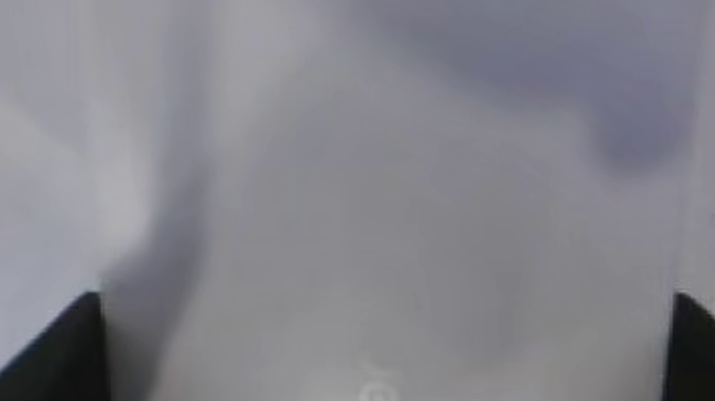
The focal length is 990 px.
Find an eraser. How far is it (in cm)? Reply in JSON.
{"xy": [425, 142], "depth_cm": 9.8}
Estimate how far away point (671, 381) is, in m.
0.102
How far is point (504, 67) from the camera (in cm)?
9.6
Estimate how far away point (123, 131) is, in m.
0.099
